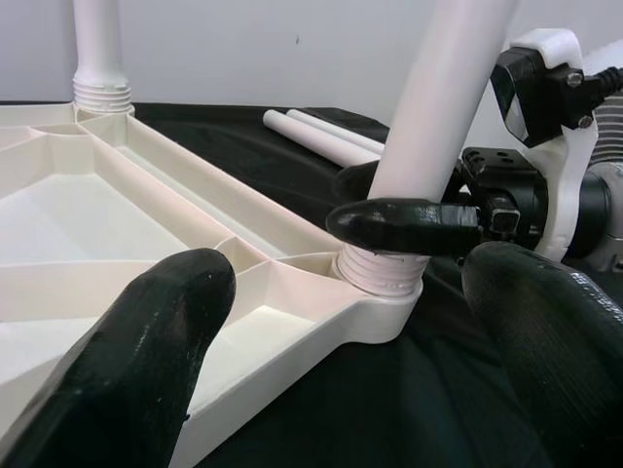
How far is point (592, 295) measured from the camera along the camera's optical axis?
69 mm

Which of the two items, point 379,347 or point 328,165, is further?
point 328,165

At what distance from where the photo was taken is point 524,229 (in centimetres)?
18.0

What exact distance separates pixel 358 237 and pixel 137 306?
4.93 inches

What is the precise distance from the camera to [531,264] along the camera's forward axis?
0.262 feet

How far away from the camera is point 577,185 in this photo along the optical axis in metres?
0.172

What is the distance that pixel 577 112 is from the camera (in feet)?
0.508

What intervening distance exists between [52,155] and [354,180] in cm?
22.9

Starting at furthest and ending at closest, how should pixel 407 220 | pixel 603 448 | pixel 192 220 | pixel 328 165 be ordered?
1. pixel 328 165
2. pixel 192 220
3. pixel 407 220
4. pixel 603 448

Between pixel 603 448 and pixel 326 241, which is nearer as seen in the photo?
pixel 603 448

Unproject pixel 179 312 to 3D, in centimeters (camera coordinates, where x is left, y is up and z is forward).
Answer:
(2.4, -1.4, 7.1)

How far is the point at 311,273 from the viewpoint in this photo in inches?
8.24

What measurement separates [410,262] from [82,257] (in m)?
0.179

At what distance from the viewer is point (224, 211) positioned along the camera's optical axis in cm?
28.8

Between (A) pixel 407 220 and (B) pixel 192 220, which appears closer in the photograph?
(A) pixel 407 220

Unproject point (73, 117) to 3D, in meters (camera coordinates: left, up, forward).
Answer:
(0.227, 0.111, 0.367)

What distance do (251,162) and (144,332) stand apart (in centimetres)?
40.6

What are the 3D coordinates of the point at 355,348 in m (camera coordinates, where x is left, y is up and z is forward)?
(-0.022, -0.061, 0.214)

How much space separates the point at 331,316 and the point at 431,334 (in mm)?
77

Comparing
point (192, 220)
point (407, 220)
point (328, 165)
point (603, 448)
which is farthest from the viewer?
point (328, 165)

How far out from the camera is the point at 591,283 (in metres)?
0.073

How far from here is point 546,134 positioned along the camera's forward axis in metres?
0.166

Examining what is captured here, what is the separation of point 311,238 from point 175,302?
6.81 inches
